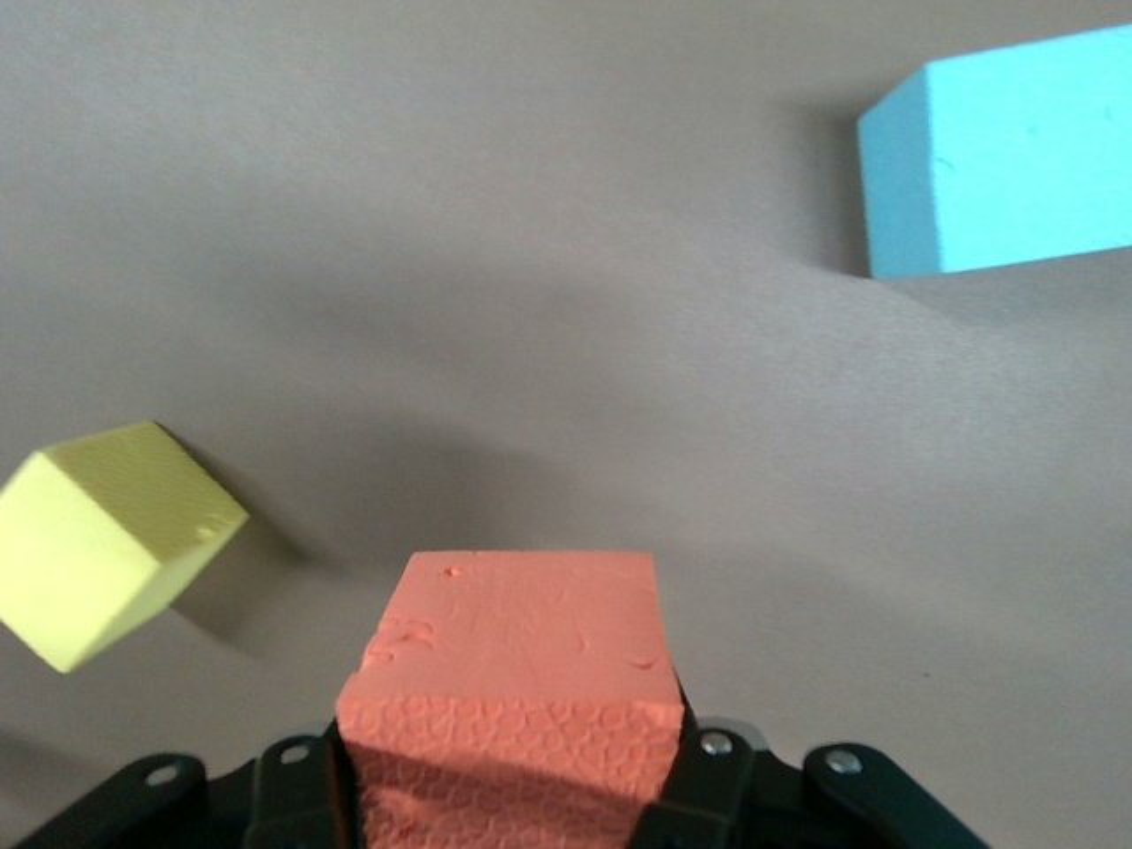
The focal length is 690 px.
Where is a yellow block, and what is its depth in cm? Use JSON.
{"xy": [112, 517], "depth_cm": 23.8}
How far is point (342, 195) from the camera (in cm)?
26.9
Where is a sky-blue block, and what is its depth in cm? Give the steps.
Position in the image: (996, 154)
Opposite edges: (986, 51), (1018, 261)
Apparent size = √((1018 − 986)² + (261 − 51)²) = 212 px
Actual size ≈ 5.9 cm
Depth = focal length × actual size / apparent size = 690 × 5.9 / 212 = 19.2 cm
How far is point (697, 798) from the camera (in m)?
0.096
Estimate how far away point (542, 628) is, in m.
0.136
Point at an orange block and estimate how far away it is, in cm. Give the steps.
Position in the image: (513, 708)
Opposite edges: (338, 700), (680, 700)
Apparent size = 680 − 338 = 342 px
Actual size ≈ 5.8 cm
Depth = focal length × actual size / apparent size = 690 × 5.8 / 342 = 11.7 cm
